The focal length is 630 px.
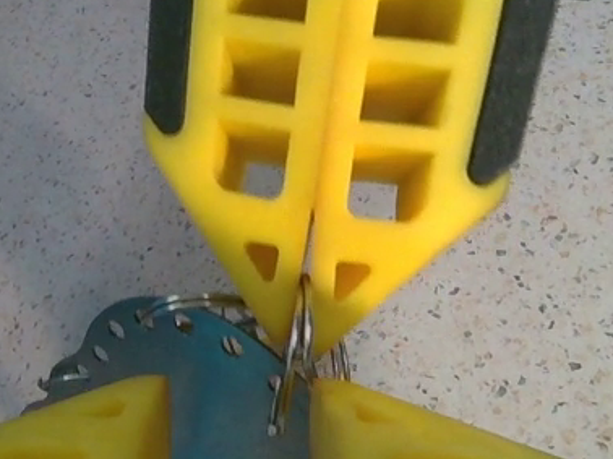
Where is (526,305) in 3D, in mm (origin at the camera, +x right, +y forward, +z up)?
(77, 235, -26)

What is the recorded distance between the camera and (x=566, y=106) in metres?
0.267

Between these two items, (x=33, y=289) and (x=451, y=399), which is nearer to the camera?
(x=451, y=399)

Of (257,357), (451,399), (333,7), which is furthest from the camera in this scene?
(451,399)

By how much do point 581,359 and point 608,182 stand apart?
69 millimetres

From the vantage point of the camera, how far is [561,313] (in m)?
0.230

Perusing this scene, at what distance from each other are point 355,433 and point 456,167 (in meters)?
0.035

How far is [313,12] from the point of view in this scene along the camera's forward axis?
7.9 cm

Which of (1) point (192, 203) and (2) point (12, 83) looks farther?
(2) point (12, 83)

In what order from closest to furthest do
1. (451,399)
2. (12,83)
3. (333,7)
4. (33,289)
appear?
(333,7), (451,399), (33,289), (12,83)

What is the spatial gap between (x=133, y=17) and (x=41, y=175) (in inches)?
4.83

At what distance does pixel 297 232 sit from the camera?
88 millimetres

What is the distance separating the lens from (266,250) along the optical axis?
0.299 feet

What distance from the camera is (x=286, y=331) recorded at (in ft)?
0.307

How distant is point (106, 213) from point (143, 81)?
88mm

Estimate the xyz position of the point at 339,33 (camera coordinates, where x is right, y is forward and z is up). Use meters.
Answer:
(0.004, 0.080, 0.025)

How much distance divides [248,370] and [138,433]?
0.034 meters

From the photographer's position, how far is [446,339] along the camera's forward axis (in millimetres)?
237

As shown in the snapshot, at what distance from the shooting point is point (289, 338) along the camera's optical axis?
9.3 centimetres

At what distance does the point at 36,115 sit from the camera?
37.0 cm

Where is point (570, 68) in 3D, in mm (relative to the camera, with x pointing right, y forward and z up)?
(111, 276, 68)

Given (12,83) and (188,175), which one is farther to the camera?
(12,83)

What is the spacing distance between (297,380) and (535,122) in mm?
206
